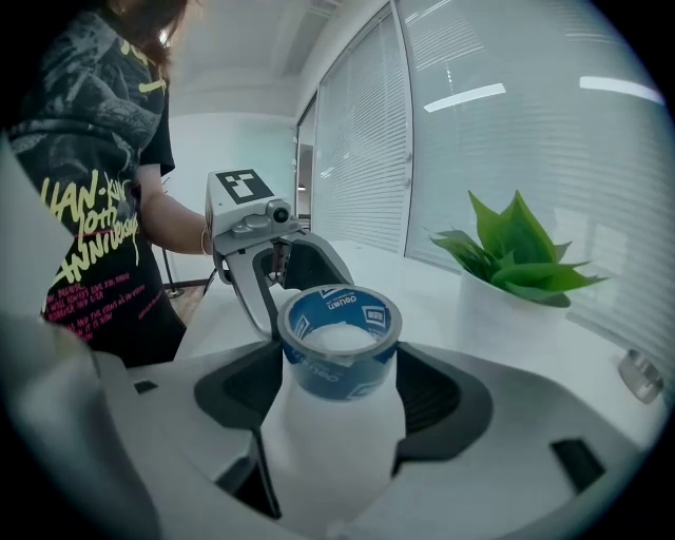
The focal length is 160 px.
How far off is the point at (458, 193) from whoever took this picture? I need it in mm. about 384 millimetres
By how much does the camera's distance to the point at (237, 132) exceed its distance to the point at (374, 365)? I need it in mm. about 1467 millimetres
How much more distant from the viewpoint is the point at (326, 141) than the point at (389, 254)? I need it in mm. about 472 millimetres
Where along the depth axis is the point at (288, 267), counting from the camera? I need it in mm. about 203 millimetres
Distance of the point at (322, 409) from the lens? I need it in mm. about 99 millimetres
